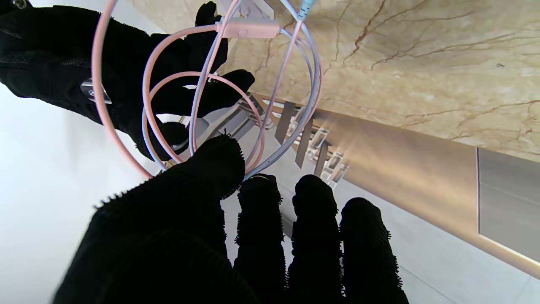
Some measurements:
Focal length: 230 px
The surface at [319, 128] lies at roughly 61 cm from the camera.
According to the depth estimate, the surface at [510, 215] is 32 cm from the camera.
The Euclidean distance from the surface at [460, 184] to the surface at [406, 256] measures 15 cm.
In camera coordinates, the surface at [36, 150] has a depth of 116 cm.
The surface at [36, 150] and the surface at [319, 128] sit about 142 cm from each other.
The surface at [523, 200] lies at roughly 32 cm from the camera.
